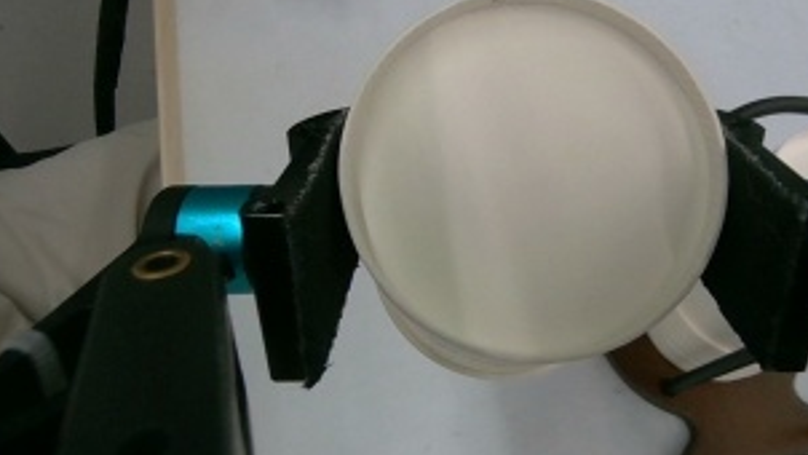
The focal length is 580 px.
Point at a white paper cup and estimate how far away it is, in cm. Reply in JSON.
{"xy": [533, 148], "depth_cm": 9.4}
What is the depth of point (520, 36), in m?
0.10
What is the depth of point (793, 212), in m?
0.08
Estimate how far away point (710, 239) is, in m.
0.09
